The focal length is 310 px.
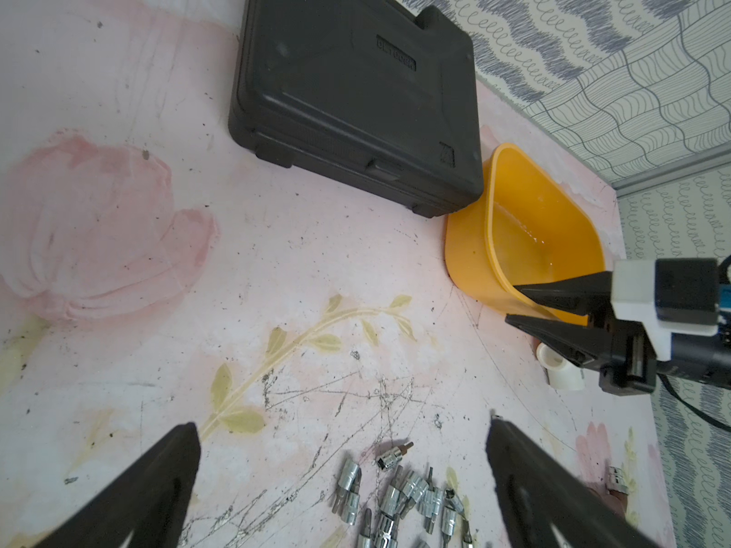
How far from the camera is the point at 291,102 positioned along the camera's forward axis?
0.623 ft

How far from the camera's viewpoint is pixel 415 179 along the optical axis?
0.866 ft

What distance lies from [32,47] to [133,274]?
137mm

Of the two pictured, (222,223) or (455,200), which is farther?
(455,200)

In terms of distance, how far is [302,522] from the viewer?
0.697ft

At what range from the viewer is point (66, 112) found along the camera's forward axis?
0.554 ft

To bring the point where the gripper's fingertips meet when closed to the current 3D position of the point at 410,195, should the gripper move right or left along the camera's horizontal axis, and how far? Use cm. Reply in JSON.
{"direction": "right", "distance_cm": 4.7}

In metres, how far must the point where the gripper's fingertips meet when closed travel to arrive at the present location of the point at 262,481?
0.146

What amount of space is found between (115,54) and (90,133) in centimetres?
5.8

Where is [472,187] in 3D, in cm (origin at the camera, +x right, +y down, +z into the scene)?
(9.7, -7.5, 29.0)

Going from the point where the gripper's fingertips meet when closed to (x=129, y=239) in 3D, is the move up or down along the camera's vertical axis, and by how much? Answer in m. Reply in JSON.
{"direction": "up", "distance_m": 0.069}

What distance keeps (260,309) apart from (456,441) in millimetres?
229

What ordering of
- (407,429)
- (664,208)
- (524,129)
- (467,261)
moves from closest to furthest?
(407,429) < (467,261) < (524,129) < (664,208)

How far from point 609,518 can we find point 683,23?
0.619 meters

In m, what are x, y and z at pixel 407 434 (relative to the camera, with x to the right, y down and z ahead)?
(0.036, 0.132, 0.279)

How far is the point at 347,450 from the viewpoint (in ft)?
0.794

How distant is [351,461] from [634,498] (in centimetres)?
53.5

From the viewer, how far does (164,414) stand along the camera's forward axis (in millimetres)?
175

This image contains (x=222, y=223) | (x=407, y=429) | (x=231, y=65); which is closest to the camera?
(x=222, y=223)

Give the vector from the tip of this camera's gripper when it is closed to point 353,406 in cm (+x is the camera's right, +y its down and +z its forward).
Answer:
(-0.4, 5.2, 15.5)

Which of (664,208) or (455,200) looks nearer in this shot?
(455,200)

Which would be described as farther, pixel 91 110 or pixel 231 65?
pixel 231 65

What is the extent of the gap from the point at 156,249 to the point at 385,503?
243 millimetres

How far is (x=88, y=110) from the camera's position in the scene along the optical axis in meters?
0.176

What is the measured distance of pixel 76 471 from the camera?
5.89 inches

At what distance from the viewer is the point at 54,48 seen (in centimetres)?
16.9

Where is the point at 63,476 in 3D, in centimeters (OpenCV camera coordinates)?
(-15.3, 9.6, 14.6)
